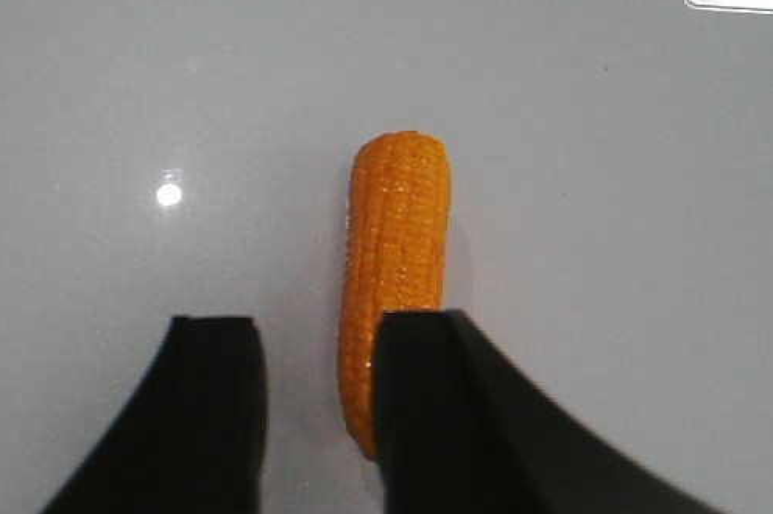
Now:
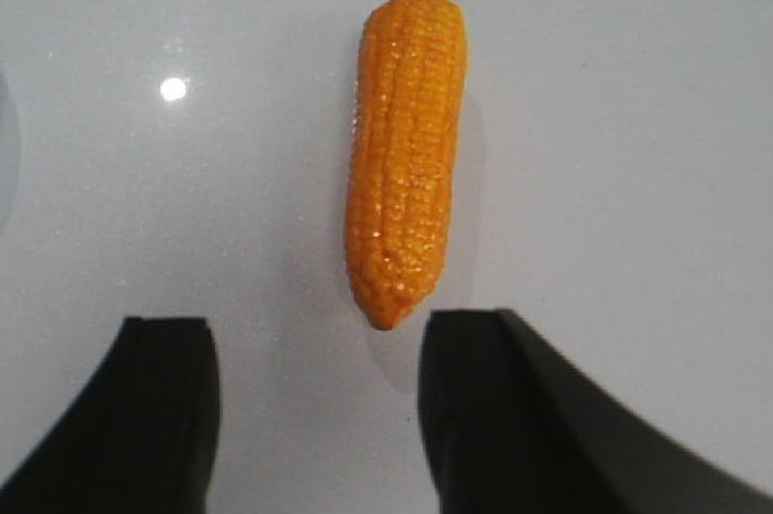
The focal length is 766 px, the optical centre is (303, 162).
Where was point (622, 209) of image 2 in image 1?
[605, 337]
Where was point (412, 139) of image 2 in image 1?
[401, 270]
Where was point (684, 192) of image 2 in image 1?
[663, 320]
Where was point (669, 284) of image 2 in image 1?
[653, 412]
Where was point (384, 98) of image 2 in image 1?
[373, 231]
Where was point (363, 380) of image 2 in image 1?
[357, 513]
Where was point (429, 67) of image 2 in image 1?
[415, 201]
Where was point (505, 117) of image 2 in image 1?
[490, 245]
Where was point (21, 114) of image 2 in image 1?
[26, 242]
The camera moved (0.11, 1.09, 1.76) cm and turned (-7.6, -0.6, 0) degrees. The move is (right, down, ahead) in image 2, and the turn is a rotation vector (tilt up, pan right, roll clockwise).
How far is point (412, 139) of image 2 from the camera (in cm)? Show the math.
In image 1: (401, 270)
Lens distortion: small
Without the rotation = (401, 270) rotated by (7.6, 0.6, 0) degrees = (408, 168)
Disparity in y = 168 - 139 = 29 px
Pixels from centre = 168 - 162 = 6 px
Depth = (focal length * move down - pixels from centre * move ahead) / disparity = (766 * 1.09 - 6 * 1.76) / 29 = (834.94 - 10.56) / 29 = 824.38 / 29 = 28.4 cm
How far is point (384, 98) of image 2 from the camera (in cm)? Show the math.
In image 1: (373, 231)
Lens distortion: small
Without the rotation = (373, 231) rotated by (7.6, 0.6, 0) degrees = (381, 129)
Disparity in y = 129 - 98 = 31 px
Pixels from centre = 129 - 162 = -33 px
Depth = (focal length * move down - pixels from centre * move ahead) / disparity = (766 * 1.09 - (-33) * 1.76) / 31 = (834.94 - (-58.08)) / 31 = 893.02 / 31 = 28.8 cm
